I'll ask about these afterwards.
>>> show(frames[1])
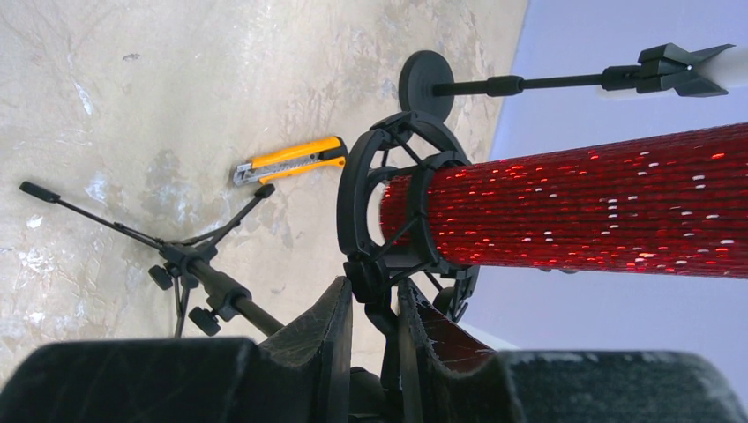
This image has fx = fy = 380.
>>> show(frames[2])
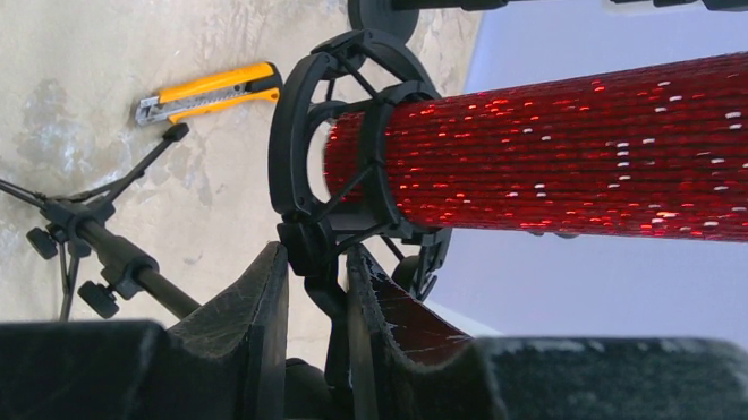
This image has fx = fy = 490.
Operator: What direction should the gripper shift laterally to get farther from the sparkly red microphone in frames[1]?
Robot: left
